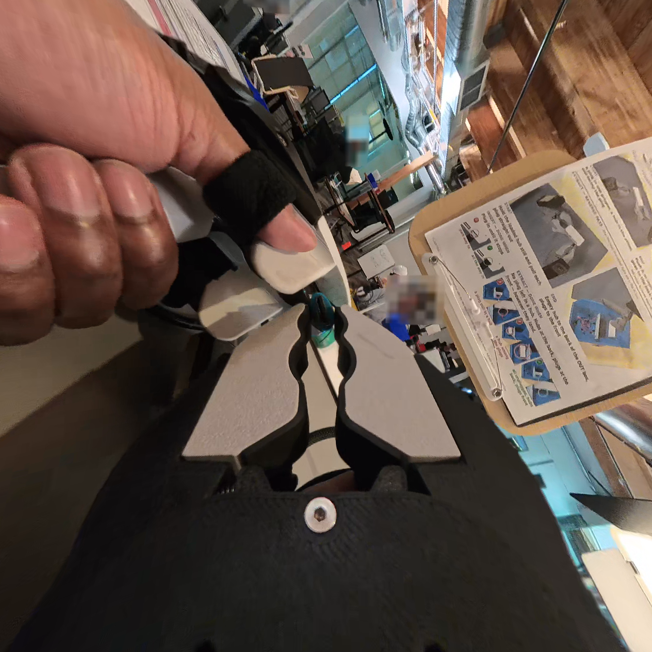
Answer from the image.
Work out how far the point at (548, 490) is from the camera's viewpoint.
~4.924 metres.

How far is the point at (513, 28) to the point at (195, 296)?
~5.442 metres.

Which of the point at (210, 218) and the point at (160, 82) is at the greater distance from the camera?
The point at (210, 218).

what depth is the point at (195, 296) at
~0.135 metres.

